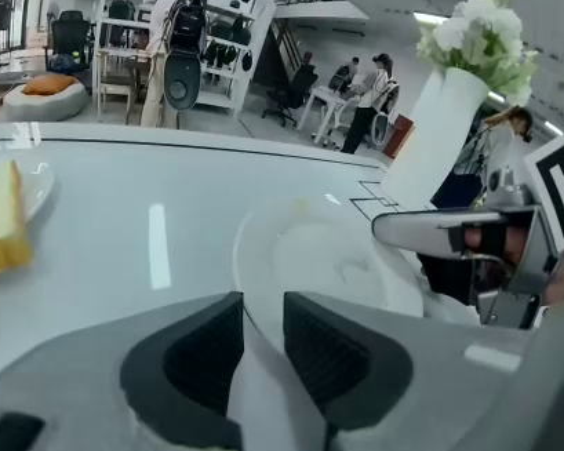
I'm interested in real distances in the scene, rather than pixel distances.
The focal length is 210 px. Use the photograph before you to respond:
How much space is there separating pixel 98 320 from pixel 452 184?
2150 mm

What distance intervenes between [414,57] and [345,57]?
1802 millimetres

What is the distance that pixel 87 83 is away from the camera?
1.504 meters

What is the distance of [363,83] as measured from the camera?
2417 mm

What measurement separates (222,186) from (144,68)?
240.4 cm

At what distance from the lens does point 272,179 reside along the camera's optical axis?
0.246m

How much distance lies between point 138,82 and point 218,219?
258.4cm

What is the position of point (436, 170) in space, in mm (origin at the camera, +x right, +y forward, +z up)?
(251, 289, 80)

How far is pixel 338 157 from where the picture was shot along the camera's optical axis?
1.315ft

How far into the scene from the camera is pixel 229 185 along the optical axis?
0.207 meters

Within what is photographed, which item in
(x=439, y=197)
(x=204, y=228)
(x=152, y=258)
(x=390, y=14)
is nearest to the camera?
(x=152, y=258)

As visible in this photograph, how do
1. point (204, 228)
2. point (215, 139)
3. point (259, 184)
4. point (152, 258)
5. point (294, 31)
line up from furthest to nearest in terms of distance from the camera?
point (294, 31) → point (215, 139) → point (259, 184) → point (204, 228) → point (152, 258)

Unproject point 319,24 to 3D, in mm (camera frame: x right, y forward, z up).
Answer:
(1213, 4305, 5726)

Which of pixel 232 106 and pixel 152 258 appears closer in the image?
pixel 152 258

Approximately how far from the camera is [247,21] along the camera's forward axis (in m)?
2.076

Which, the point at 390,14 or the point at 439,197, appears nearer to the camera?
the point at 439,197

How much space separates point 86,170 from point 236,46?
9.784 feet

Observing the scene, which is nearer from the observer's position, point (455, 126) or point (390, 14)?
point (455, 126)

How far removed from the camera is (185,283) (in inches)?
4.72

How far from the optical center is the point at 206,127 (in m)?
2.244

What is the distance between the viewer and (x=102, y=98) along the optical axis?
60.58 inches

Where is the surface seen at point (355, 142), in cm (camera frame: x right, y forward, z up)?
(114.2, 294.9, 124.0)

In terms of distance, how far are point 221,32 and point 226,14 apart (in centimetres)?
27.4
